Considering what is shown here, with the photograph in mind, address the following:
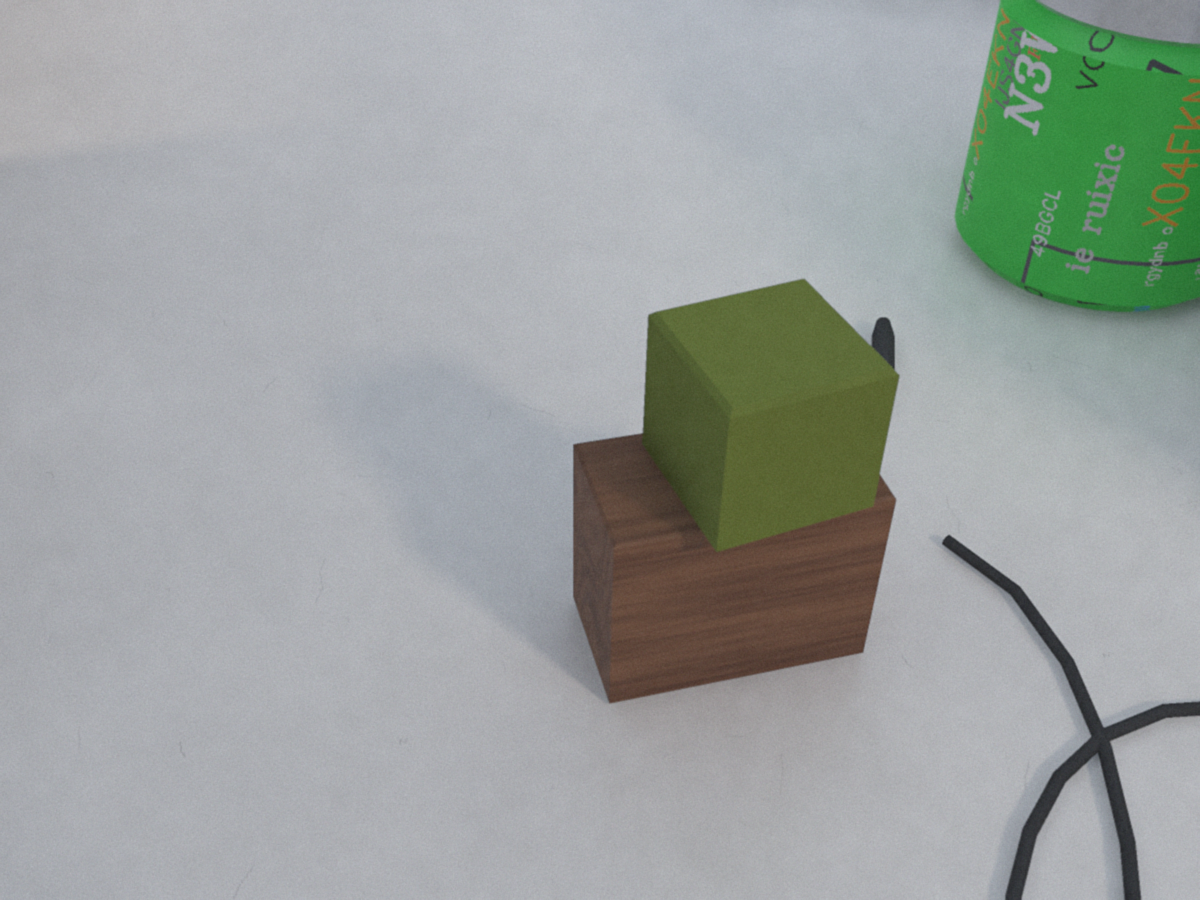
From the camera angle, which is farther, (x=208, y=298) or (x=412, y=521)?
(x=208, y=298)

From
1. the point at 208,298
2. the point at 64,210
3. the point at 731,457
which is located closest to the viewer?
the point at 731,457

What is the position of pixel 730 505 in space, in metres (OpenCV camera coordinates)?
(0.023, 0.010, 0.231)

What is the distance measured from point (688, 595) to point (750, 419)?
0.161 feet

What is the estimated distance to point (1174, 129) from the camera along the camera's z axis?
34.2cm

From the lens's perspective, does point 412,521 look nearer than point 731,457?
No

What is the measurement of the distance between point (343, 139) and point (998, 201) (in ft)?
0.75

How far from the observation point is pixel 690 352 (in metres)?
0.23

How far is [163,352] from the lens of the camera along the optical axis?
1.191ft

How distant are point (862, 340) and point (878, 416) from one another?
14mm

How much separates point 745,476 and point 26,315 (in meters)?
0.25

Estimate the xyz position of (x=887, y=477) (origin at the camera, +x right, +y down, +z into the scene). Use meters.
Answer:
(0.073, 0.007, 0.326)

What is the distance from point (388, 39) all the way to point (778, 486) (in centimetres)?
36.8

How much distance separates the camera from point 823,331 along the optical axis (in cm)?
23.5

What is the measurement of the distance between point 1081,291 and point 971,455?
0.258 ft

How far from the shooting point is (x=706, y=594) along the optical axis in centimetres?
25.5

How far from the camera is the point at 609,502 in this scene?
249mm

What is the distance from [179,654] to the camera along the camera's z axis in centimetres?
27.8

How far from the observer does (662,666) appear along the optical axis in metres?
0.27

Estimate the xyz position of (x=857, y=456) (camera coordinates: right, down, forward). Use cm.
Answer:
(4.7, 0.1, 23.6)

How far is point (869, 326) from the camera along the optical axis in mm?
378

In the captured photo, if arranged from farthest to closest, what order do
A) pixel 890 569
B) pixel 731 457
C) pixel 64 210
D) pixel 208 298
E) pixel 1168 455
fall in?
pixel 64 210 → pixel 208 298 → pixel 1168 455 → pixel 890 569 → pixel 731 457

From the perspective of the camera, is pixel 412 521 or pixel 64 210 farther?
pixel 64 210
